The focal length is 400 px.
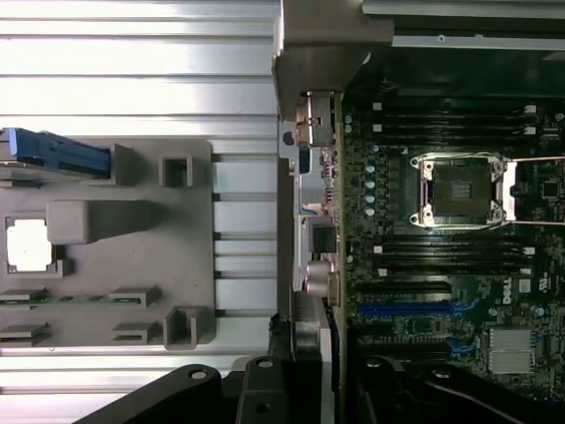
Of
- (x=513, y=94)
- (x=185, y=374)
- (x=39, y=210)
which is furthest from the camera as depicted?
(x=39, y=210)

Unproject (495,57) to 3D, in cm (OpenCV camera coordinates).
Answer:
(13.9, -10.1, 25.2)

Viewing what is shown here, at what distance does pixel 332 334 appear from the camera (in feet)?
0.406

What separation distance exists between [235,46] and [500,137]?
277 millimetres

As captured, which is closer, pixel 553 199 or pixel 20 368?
pixel 553 199

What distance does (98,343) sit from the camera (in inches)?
15.81

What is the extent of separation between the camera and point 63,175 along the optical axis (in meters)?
0.320

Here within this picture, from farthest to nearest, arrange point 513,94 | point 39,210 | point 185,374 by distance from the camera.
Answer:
point 39,210
point 513,94
point 185,374

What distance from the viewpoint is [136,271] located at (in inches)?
15.82

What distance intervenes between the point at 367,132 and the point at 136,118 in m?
0.231

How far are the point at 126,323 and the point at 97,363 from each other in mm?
57

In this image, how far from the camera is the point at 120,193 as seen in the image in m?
0.398

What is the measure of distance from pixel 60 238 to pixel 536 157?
41.4 centimetres

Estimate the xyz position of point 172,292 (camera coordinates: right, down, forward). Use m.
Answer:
(-0.111, 0.081, 0.402)

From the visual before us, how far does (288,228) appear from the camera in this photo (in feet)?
1.269

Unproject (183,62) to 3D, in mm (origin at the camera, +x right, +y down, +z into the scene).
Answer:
(-99, -151, 401)

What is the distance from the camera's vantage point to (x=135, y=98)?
15.84 inches

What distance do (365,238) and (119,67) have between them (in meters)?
0.300

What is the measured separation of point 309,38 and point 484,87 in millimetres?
305

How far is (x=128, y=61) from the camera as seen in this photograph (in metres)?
0.402

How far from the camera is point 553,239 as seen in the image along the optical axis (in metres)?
0.381

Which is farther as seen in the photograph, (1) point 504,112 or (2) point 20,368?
(2) point 20,368

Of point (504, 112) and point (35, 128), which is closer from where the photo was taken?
point (504, 112)
